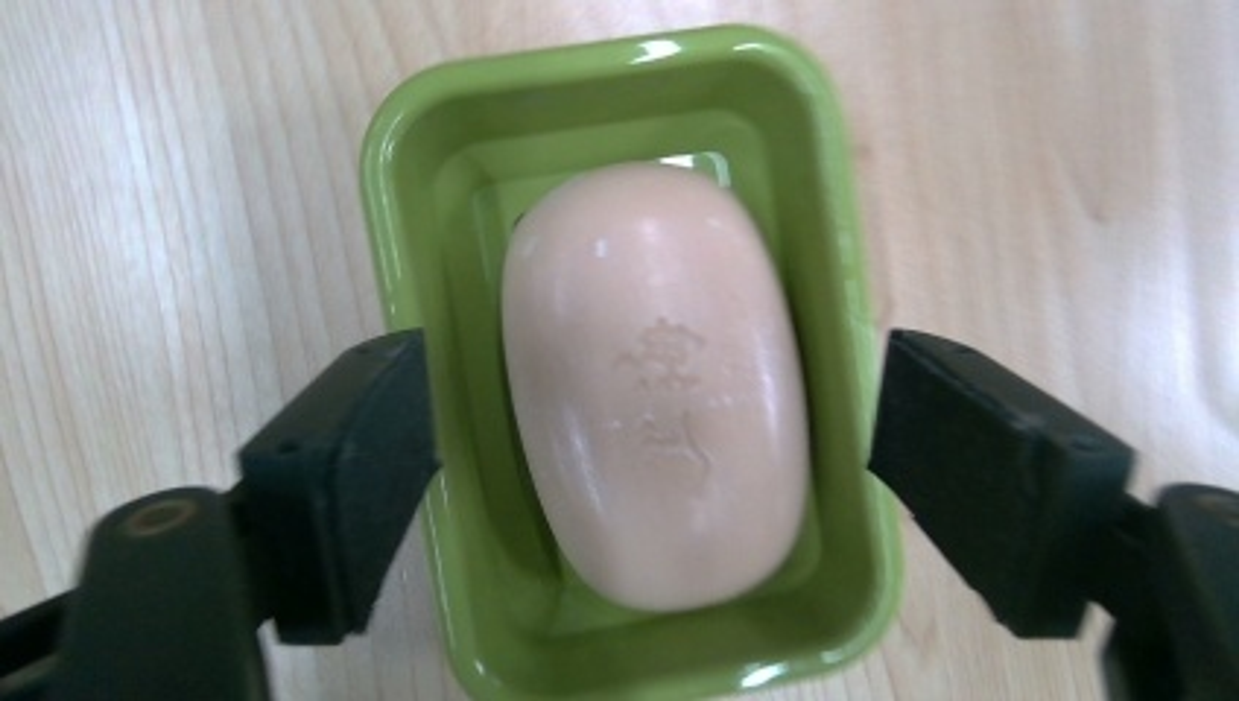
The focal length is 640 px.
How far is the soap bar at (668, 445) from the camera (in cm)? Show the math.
Actual size ~ 8.7 cm
Endpoints: (612, 166), (700, 604)
Apparent size = sqrt((700 - 612)**2 + (604 - 166)**2) = 447 px
Depth = focal length * actual size / apparent size = 640 * 8.7 / 447 = 12.5 cm
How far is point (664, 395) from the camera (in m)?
0.116
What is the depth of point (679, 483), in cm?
11.8
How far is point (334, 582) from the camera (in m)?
0.067
